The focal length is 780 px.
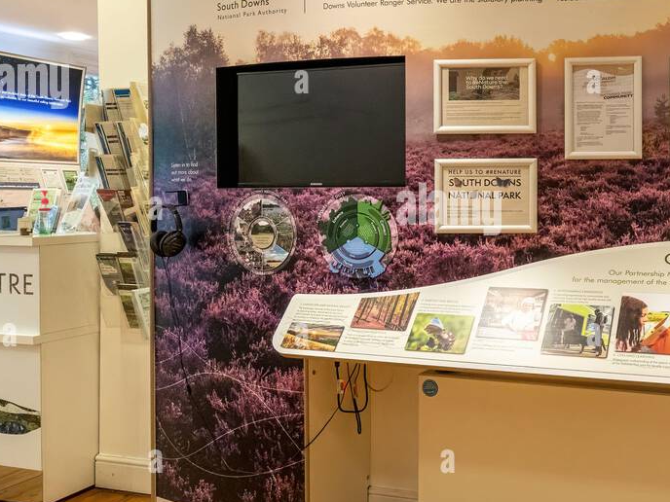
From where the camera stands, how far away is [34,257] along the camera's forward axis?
3660mm

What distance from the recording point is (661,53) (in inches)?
97.7

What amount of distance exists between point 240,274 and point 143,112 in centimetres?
103

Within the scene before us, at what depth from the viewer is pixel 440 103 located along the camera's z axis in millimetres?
2775

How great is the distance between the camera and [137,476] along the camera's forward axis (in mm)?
3825

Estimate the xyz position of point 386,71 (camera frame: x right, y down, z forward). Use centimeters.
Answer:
(19, -66, 287)

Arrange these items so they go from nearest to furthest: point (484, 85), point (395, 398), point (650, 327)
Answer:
point (650, 327)
point (484, 85)
point (395, 398)

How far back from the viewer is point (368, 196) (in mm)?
2920

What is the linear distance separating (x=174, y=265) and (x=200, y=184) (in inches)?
14.0

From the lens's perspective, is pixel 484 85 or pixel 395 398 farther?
pixel 395 398

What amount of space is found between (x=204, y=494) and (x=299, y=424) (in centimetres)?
56

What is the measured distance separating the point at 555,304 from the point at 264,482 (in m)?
1.38

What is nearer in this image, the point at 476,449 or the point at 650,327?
the point at 650,327

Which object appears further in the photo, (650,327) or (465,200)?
(465,200)

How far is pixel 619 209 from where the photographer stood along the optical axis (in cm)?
255

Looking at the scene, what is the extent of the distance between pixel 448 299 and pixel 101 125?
1909mm

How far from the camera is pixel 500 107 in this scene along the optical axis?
8.86 ft

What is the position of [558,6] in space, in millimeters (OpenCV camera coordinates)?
(769, -846, 2597)

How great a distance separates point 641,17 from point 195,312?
204 cm

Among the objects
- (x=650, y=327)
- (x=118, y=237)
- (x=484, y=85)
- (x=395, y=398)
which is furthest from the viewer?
(x=118, y=237)

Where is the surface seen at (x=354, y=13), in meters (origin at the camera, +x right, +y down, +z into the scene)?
(0.08, -0.88, 2.88)

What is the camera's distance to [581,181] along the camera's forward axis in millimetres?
2603

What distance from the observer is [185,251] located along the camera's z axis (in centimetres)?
327
